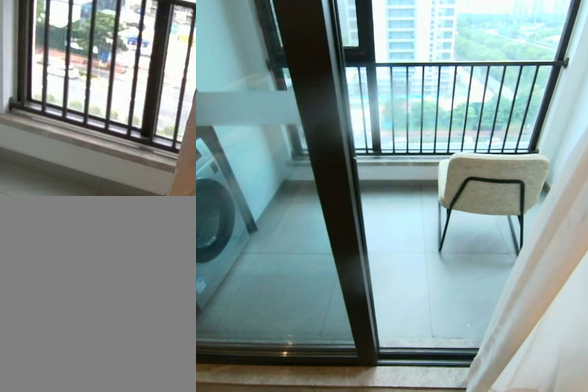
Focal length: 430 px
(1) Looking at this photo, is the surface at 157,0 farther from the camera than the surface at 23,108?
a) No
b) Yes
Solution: a
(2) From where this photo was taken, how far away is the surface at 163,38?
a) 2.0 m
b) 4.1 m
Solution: a
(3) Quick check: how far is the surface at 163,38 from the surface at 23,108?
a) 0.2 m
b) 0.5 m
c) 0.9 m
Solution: c
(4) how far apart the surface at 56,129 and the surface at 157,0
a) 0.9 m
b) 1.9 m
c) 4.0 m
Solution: a
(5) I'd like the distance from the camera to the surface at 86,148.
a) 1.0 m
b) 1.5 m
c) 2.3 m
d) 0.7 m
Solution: c
